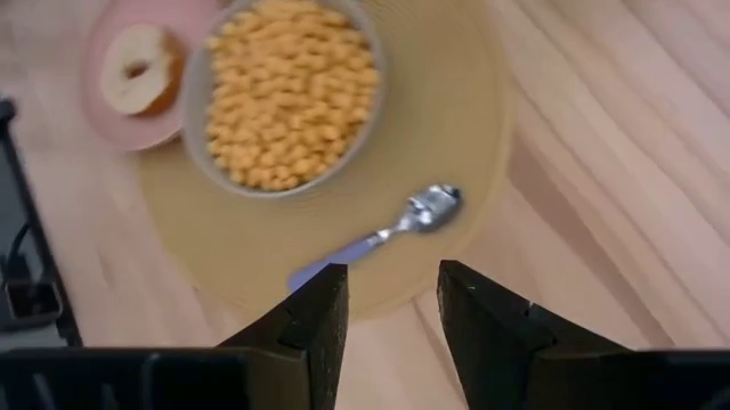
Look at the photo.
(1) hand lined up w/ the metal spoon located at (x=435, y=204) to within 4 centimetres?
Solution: No
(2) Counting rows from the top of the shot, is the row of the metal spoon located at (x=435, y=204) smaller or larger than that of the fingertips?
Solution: The row number is smaller for the metal spoon located at (x=435, y=204).
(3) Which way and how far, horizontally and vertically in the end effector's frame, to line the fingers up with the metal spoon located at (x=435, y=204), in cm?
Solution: You'd move 4.6 centimetres right and 4.3 centimetres down.
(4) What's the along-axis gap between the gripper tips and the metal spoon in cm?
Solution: 17.3 centimetres ahead.
